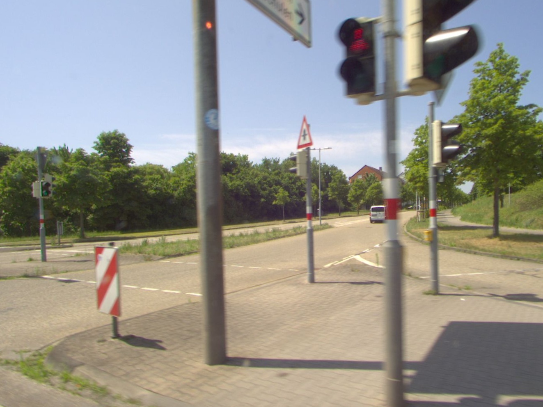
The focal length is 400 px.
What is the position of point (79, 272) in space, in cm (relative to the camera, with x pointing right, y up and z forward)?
(-555, -195, 1219)

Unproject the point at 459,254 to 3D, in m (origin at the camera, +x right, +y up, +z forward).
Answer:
(7.56, -1.98, 15.58)

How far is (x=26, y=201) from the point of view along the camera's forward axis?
4077cm

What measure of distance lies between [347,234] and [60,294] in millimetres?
22714

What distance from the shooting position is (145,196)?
46.9m

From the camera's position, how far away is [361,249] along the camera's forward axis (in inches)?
723

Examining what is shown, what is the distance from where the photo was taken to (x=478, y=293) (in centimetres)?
769

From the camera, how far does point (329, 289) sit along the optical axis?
8261 millimetres

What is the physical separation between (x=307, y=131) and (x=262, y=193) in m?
57.1

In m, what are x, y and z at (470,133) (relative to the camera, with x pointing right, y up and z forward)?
(9.34, 3.16, 18.25)

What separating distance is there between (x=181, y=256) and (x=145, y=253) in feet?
5.33

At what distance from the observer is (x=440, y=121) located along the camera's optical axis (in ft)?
24.0

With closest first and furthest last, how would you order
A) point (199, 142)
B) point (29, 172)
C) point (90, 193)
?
point (199, 142) < point (90, 193) < point (29, 172)

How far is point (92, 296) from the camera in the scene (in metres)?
8.16

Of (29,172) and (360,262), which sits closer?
(360,262)

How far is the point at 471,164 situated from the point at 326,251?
9.01 meters

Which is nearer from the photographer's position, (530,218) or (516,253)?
(516,253)

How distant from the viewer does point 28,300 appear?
791 centimetres

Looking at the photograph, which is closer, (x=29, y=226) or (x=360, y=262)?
(x=360, y=262)

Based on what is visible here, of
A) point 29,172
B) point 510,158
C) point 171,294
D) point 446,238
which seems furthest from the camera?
point 29,172

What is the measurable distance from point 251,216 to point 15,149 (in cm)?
3144

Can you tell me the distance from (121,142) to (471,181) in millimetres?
39238

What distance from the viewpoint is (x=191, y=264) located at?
13835 millimetres
